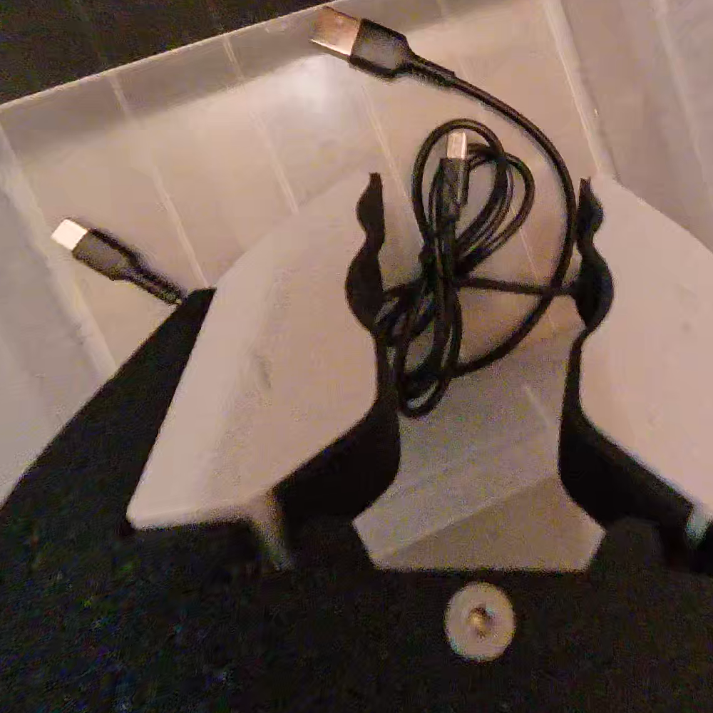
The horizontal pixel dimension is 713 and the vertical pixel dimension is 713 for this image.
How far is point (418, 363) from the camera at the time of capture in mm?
200

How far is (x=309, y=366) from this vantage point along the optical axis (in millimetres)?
84

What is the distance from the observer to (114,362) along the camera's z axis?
20.8 cm

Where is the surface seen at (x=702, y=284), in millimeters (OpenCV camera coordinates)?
(55, -11, 82)

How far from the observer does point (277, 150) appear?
0.611 feet

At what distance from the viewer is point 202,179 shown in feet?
0.620

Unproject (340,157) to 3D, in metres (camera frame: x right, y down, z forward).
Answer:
(-0.005, -0.067, 0.187)

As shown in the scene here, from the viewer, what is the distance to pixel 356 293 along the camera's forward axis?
0.097 meters

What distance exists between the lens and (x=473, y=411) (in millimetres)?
197

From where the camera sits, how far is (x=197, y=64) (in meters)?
0.178

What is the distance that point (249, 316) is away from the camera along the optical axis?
0.302ft
